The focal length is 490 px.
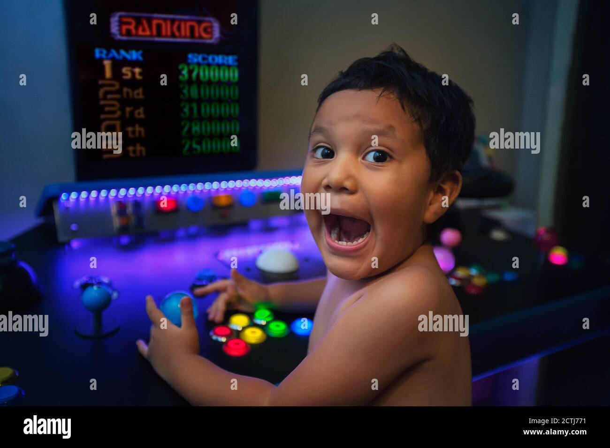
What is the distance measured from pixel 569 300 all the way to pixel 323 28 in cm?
97

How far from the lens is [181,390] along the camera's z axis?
2.04 ft

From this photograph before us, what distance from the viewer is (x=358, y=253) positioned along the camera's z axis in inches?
23.1

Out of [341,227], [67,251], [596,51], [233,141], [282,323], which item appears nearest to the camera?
[341,227]

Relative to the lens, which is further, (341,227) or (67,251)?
(67,251)

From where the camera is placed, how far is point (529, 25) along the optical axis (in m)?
1.71

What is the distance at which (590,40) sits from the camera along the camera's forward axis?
163 centimetres

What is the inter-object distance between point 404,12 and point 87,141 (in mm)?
848

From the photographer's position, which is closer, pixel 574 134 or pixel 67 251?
pixel 67 251

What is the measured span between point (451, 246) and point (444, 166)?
0.66m

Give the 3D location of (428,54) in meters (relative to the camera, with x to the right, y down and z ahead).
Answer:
(0.30, -0.42, 1.20)

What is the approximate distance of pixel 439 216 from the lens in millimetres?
623

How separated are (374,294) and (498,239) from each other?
2.69ft

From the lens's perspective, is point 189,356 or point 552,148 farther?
point 552,148

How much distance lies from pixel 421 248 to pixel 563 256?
627 mm

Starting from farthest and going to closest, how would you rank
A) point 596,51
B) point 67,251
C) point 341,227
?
point 596,51, point 67,251, point 341,227

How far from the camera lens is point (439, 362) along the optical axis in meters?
0.59

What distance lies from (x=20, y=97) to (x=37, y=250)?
416 mm

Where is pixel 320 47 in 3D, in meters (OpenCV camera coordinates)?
(0.04, -0.51, 1.42)

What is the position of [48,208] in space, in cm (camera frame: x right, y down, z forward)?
(-64, -4, 122)

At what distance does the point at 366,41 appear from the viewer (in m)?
1.25

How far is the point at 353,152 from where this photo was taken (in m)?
0.56

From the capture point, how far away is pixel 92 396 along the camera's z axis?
604mm
